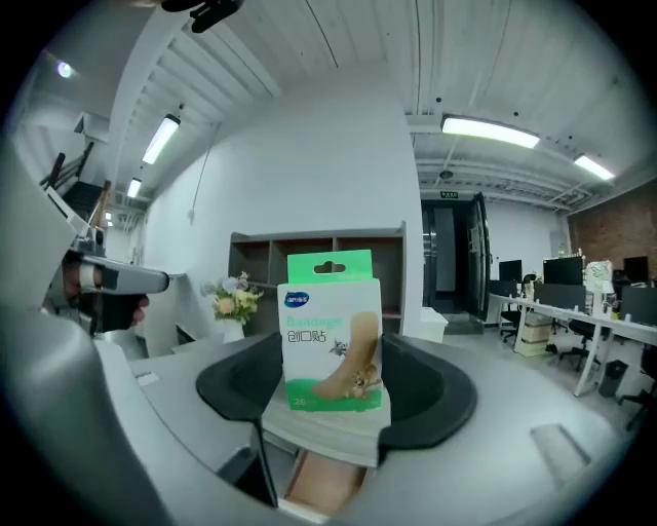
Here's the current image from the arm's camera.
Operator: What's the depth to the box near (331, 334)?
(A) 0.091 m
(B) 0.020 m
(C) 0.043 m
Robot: A
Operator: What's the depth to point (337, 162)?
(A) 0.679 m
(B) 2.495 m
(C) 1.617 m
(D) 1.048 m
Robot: A
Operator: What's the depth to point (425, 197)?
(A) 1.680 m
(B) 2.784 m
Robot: B
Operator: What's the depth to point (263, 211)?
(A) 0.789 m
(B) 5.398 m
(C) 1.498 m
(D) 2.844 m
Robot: A
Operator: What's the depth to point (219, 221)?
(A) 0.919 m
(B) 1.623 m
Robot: A
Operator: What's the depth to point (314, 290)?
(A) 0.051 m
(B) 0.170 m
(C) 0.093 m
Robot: C
